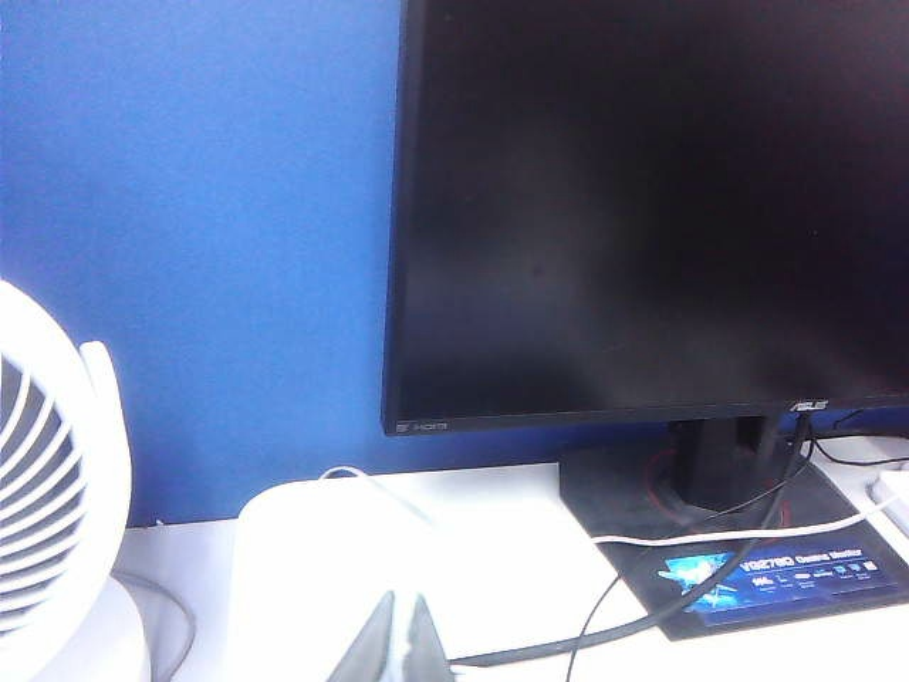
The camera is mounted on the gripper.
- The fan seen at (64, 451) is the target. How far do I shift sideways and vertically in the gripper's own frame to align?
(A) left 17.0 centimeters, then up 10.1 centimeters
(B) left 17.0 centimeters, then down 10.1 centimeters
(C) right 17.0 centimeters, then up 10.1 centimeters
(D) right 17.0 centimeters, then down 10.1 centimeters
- (B)
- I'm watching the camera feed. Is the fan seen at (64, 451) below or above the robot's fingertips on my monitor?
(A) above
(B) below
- (A)
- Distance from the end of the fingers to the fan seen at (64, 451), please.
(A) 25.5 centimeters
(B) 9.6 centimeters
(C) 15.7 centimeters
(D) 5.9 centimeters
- (A)
